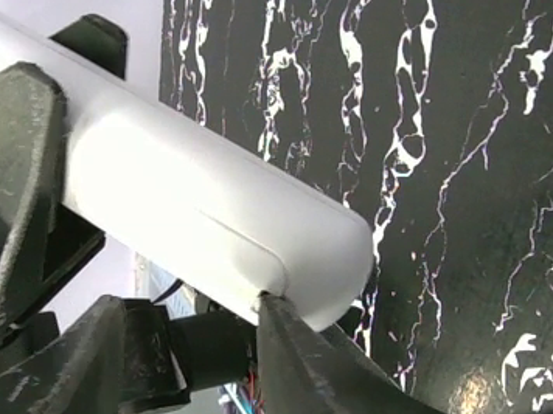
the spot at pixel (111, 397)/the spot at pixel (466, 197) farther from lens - the spot at pixel (466, 197)
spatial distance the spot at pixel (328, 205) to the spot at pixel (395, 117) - 21.3 cm
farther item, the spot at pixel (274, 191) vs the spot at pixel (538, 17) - the spot at pixel (538, 17)
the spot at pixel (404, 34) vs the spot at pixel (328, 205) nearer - the spot at pixel (328, 205)
